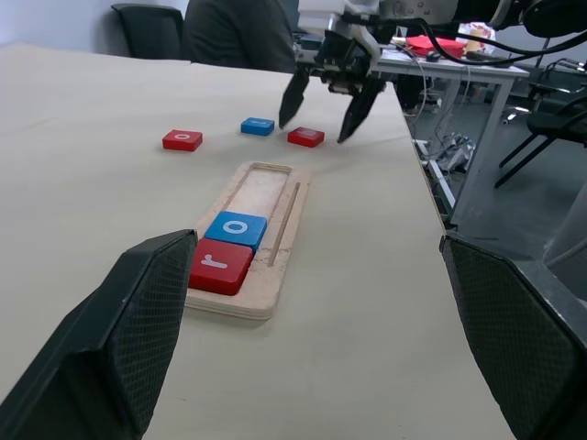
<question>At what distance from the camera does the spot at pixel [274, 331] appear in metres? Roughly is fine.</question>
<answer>0.16 m.</answer>
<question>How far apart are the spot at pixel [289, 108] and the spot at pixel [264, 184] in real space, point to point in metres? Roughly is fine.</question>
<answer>0.14 m.</answer>
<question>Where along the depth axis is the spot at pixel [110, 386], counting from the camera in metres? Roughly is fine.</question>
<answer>0.06 m.</answer>
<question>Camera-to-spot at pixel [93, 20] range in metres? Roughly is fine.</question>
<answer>0.96 m.</answer>
